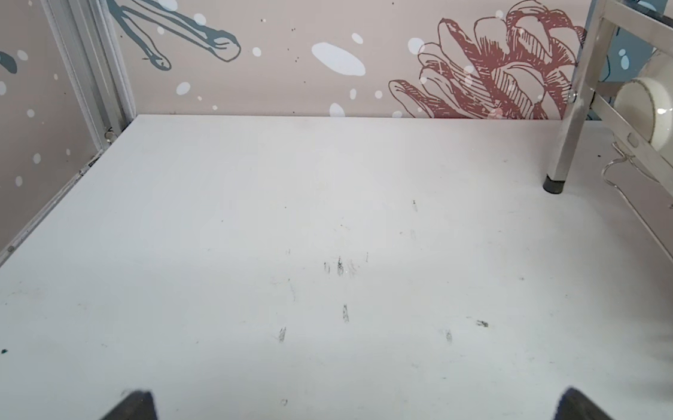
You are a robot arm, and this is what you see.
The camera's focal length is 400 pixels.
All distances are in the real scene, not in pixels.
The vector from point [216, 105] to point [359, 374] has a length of 37.0cm.
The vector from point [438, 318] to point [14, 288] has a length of 27.4cm.
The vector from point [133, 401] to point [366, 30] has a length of 42.4cm.
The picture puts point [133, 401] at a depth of 9.2cm.
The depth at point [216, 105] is 49.1cm.
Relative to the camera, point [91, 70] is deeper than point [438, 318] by 19.1cm.
